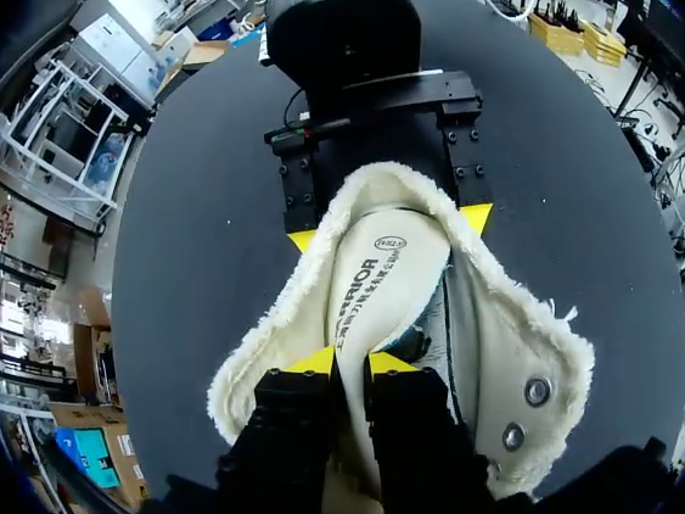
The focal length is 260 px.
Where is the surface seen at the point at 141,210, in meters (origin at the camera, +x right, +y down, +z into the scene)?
(-0.300, -0.068, 0.293)

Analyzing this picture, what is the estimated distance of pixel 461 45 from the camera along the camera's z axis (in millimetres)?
197

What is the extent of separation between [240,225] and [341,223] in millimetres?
119

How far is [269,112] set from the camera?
24.5 centimetres

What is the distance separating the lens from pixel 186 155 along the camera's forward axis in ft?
0.926

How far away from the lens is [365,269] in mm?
117

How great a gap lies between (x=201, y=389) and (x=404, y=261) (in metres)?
0.207

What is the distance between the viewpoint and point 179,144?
0.991ft

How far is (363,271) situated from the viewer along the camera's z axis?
0.383ft

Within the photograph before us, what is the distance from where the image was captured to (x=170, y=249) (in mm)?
239

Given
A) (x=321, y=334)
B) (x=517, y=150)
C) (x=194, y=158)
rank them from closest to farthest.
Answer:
(x=321, y=334) < (x=517, y=150) < (x=194, y=158)

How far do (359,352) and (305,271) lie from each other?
0.149 feet

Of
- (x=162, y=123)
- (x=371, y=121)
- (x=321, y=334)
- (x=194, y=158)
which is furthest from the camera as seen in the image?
(x=162, y=123)

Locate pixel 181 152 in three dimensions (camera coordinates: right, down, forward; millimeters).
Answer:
(-228, -145, 290)

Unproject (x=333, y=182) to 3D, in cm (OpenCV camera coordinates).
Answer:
(-0.7, -5.8, 19.3)

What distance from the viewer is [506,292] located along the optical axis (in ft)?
0.242

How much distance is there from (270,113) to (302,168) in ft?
0.499

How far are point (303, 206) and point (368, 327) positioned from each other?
85mm

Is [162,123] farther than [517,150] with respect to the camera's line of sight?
Yes

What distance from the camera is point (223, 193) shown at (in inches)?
9.09

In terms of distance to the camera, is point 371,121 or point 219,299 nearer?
point 371,121

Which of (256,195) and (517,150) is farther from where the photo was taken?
(256,195)

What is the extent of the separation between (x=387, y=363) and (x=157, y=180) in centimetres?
38.8
